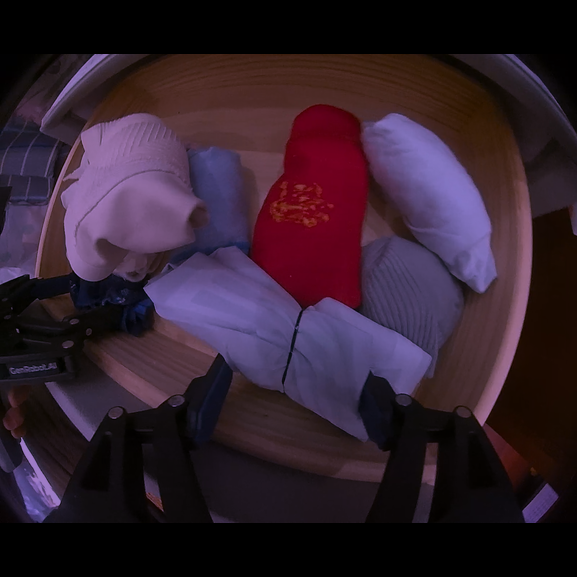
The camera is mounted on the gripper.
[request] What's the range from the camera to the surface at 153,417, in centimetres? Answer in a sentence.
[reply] Along the camera's viewing axis, the surface at 153,417 is 6.5 cm out.
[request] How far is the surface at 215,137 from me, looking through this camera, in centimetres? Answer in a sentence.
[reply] Relative to the camera, the surface at 215,137 sits at a depth of 19.7 cm.
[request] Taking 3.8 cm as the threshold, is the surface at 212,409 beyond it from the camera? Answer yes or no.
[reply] yes
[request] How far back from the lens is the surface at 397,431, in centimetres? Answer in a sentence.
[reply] The image puts the surface at 397,431 at a depth of 6.1 cm.
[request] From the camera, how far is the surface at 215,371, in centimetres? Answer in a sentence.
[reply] From where the picture was taken, the surface at 215,371 is about 9.4 cm away.
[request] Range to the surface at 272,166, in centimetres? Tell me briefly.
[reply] The depth at the surface at 272,166 is 19.0 cm.
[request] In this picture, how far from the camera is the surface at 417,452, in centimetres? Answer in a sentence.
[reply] The image puts the surface at 417,452 at a depth of 4.8 cm.
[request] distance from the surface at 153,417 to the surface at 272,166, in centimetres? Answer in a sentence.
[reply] The Euclidean distance from the surface at 153,417 to the surface at 272,166 measures 21.9 cm.
